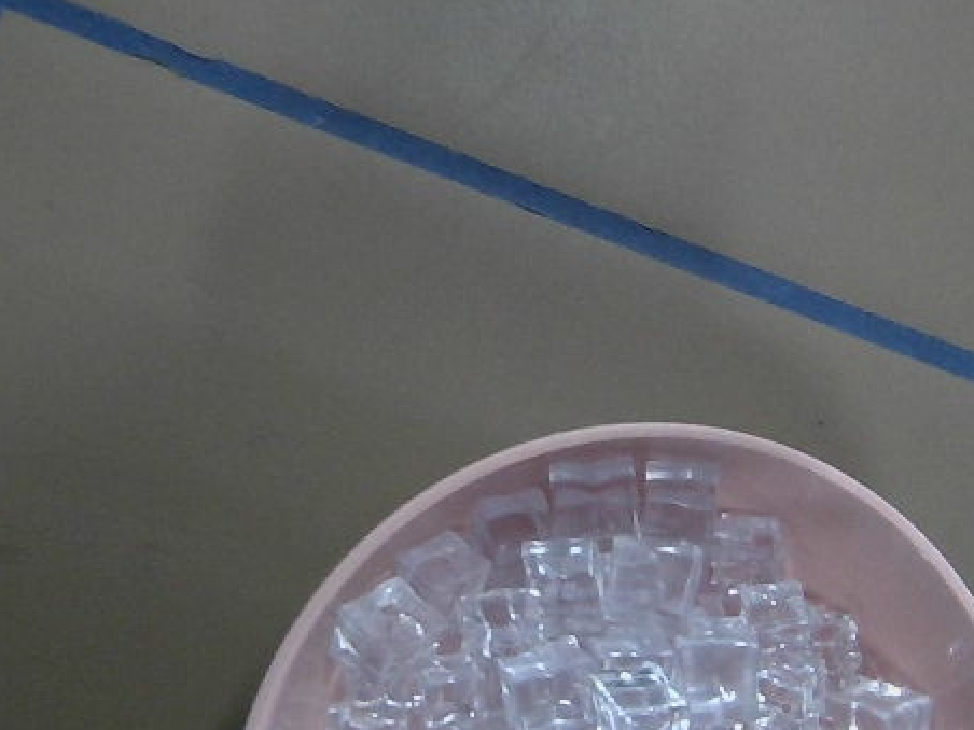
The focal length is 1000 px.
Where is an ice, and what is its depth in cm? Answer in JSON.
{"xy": [442, 567], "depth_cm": 29.5}
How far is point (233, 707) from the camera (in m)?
0.330
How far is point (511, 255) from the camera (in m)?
0.342
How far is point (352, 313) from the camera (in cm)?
33.7
